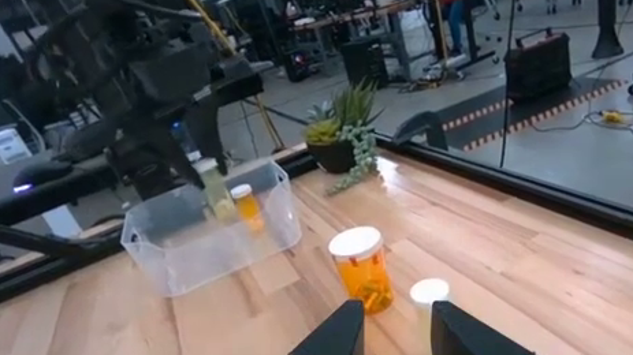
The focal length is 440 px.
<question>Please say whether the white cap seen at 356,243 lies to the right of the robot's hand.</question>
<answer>Nope</answer>
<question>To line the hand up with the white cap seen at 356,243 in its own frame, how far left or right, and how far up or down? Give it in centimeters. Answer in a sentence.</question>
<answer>To center the white cap seen at 356,243 on the tool axis, the gripper moves 1.6 cm to the left and 7.8 cm down.</answer>
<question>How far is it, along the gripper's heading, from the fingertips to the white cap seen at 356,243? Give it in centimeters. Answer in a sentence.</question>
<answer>The axial distance from the jaws to the white cap seen at 356,243 is 25.7 cm.</answer>
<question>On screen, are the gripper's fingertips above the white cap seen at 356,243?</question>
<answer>Nope.</answer>
